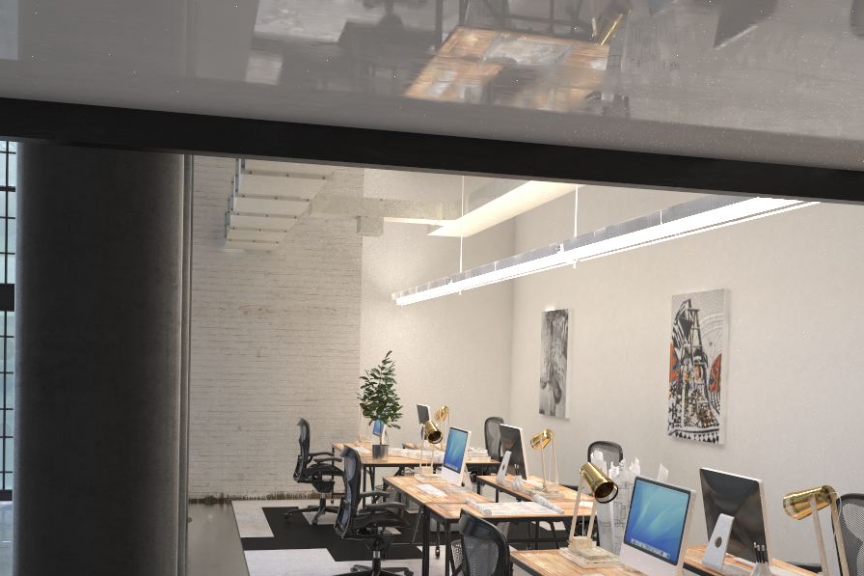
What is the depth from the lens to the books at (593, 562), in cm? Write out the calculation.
Edge pixels: (559, 549), (623, 566)
True span across the view: about 33.7 cm
Span in the image = sqrt((623 - 559)^2 + (566 - 549)^2) = 66 px
Focal length: about 860 px
Depth = focal length * true span / span in the image = 860 * 33.7 / 66 = 439.1 cm
